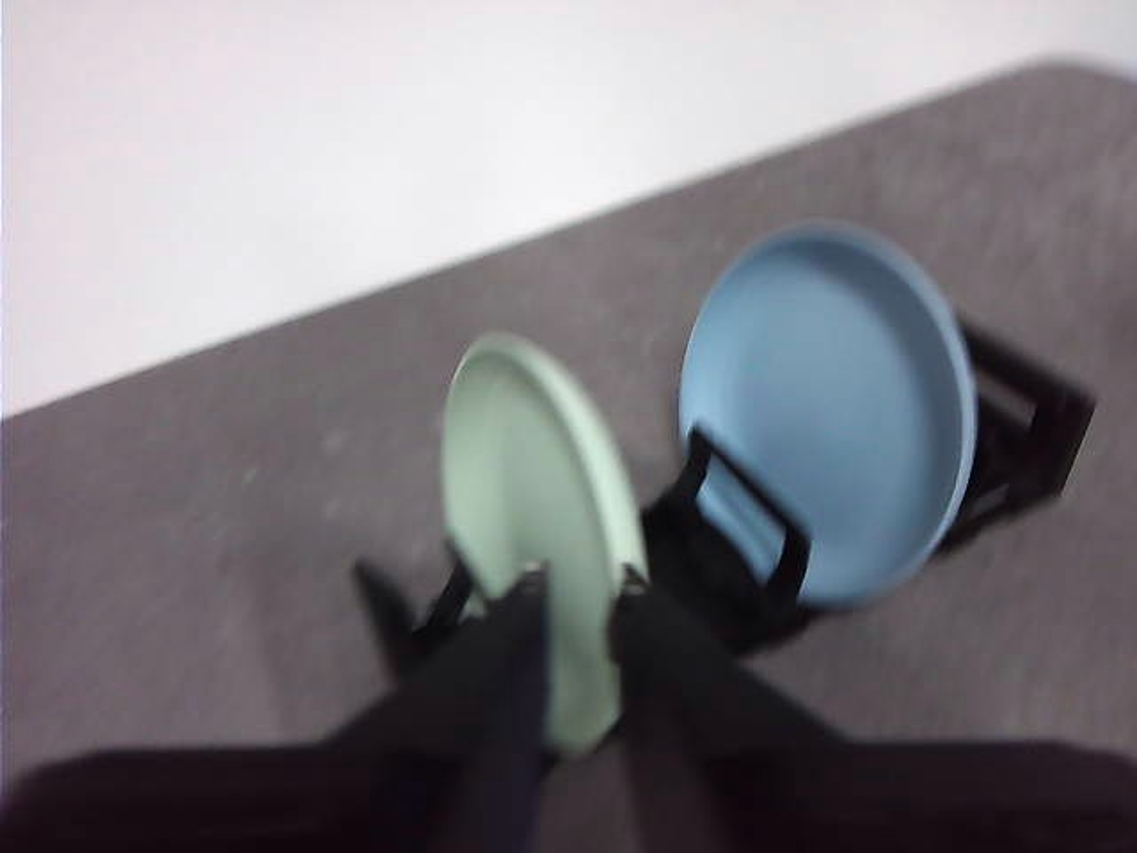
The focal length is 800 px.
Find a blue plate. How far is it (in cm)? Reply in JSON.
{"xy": [826, 372], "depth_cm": 45.9}
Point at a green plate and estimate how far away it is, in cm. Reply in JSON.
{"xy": [535, 478], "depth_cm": 42.2}
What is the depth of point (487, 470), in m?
0.452
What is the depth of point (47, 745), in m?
0.466
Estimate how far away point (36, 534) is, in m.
0.595
